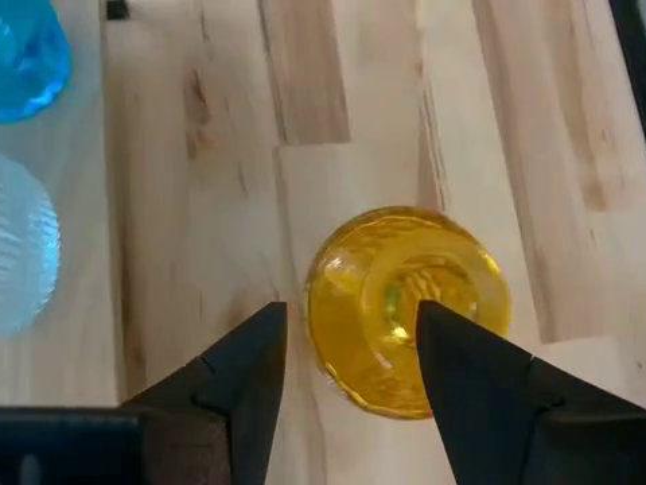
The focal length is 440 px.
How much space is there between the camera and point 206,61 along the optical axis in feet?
0.78

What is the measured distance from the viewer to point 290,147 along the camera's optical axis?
0.23 meters

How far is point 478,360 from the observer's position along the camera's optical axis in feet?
0.24

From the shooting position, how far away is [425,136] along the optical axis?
0.809 feet

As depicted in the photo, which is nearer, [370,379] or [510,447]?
[510,447]

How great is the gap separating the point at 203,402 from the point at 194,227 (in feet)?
0.56

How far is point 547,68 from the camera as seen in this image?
0.876ft

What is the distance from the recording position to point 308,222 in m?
0.23

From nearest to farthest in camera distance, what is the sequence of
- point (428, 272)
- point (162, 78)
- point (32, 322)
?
point (428, 272), point (32, 322), point (162, 78)

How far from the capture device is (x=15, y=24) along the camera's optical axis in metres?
0.14

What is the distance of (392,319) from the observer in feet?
0.42

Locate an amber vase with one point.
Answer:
(408, 324)

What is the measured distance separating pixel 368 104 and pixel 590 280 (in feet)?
0.52

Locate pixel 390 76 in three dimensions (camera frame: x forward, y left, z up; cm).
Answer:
(25.1, -3.9, 9.5)

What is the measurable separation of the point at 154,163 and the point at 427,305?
6.77 inches

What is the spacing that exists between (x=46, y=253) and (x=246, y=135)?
113mm

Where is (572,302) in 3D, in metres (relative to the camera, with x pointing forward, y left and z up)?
(0.240, -0.137, -0.033)

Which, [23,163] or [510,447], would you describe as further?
[23,163]
